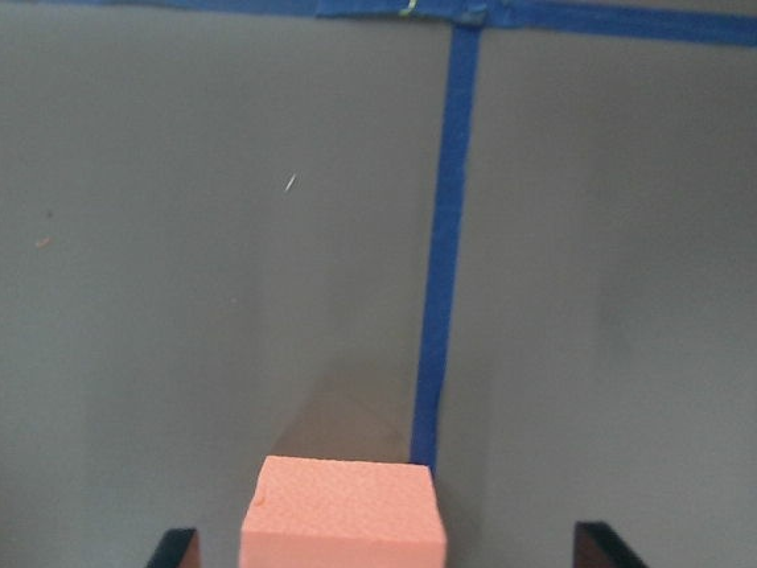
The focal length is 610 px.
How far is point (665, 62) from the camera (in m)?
0.208
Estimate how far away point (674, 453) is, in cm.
22.4
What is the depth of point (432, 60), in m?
0.208
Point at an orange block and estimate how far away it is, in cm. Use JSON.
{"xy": [344, 538], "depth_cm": 16.7}
